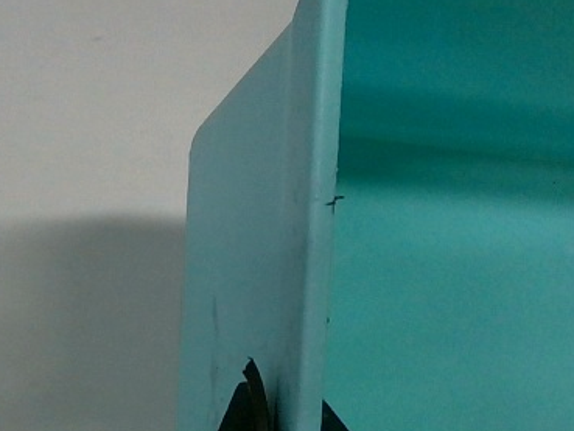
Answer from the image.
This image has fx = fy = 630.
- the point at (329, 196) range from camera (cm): 7.5
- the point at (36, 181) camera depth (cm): 26.3
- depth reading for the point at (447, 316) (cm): 19.5
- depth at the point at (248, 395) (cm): 8.5
